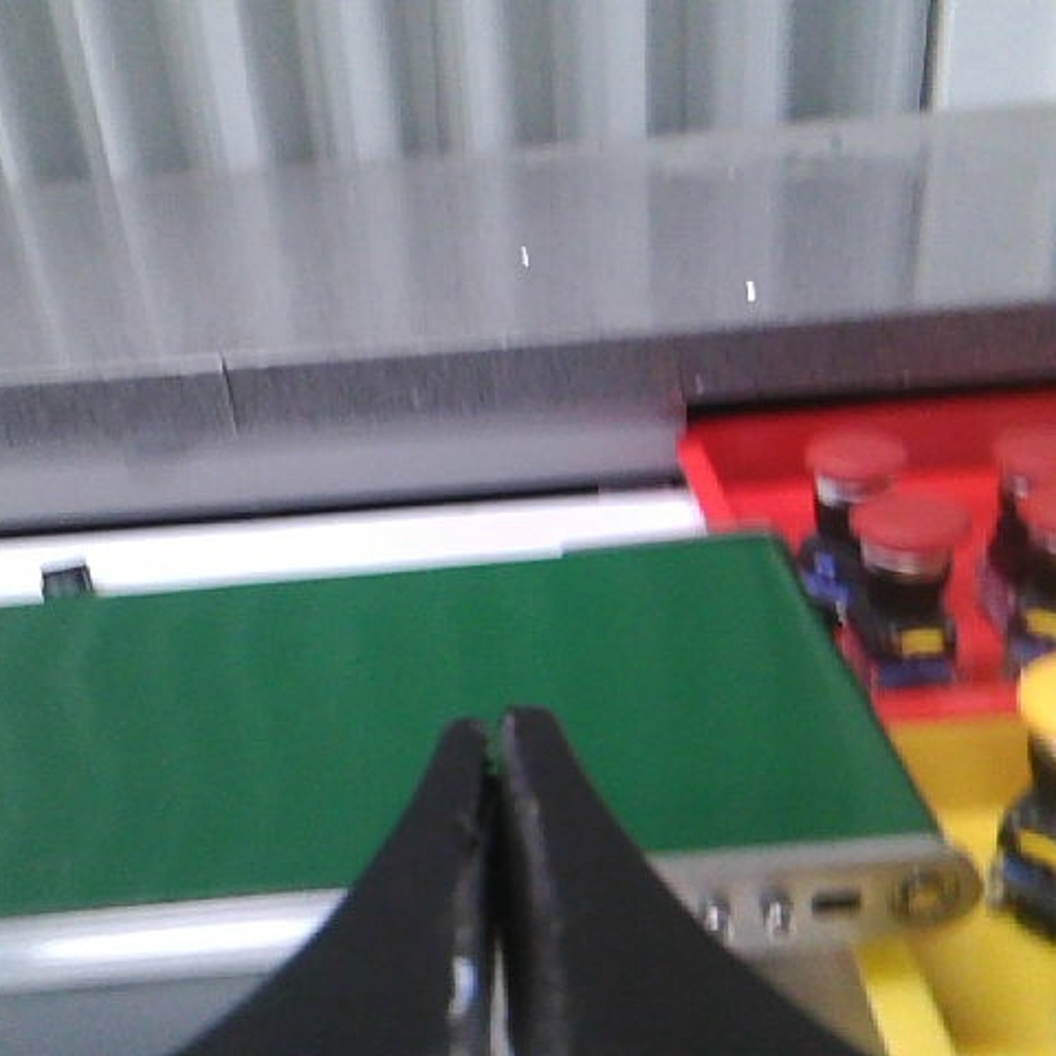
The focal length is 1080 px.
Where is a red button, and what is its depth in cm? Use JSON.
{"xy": [856, 456], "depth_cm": 41.0}
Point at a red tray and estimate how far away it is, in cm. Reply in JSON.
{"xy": [744, 467], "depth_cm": 54.9}
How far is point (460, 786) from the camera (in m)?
0.096
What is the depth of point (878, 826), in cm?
25.0
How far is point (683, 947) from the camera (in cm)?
7.3
